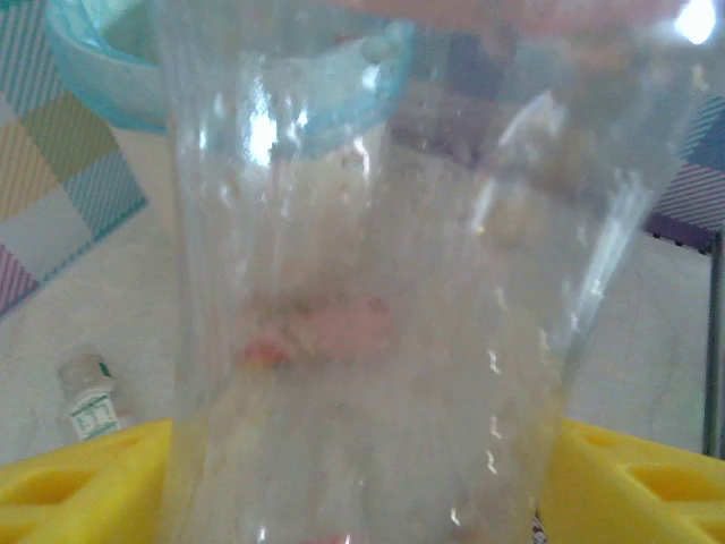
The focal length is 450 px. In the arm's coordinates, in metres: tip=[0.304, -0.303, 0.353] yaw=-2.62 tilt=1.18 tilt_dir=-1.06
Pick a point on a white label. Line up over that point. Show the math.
White label: at (94, 418)
Where the gripper would land: below the image
Error right in the image ~ -0.214 m
Error up in the image ~ 0.118 m
Image right, in the arm's axes = (cos(yaw), sin(yaw)) = (cos(-2.62), sin(-2.62)) = (-0.867, -0.498)
Image up, in the arm's axes = (-sin(yaw), cos(yaw)) = (0.498, -0.867)
Move = error right * image right + error up * image up = -0.214 * (-0.867, -0.498) + 0.118 * (0.498, -0.867) = (0.244, 0.004) m
Target = tip + move = (0.304, -0.303) + (0.244, 0.004) = (0.548, -0.299) m
Distance to move = sqrt(0.244**2 + 0.004**2) = 0.244 m
Already lined up (within 0.02 m)? 0.244 >= 0.02, so no
